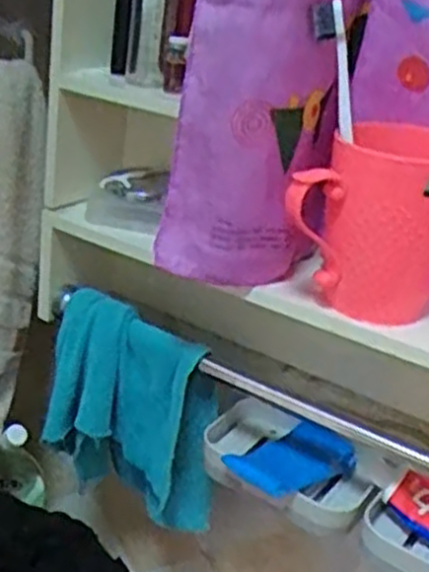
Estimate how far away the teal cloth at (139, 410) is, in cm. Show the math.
Edges: (74, 290), (206, 529)
Physical span ~ 22.7 cm
Apparent span = sqrt((206 - 74)**2 + (529 - 290)**2) = 273 px
Focal length ~ 790 px
Depth = focal length * physical span / apparent span = 790 * 22.7 / 273 = 65.7 cm
